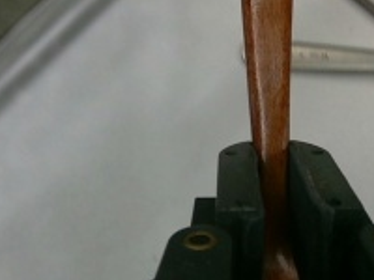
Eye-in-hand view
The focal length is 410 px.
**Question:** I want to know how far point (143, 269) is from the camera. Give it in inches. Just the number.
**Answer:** 6.6

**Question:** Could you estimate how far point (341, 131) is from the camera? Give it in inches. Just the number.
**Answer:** 6.9

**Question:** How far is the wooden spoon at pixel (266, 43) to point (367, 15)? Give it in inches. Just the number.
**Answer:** 4.6

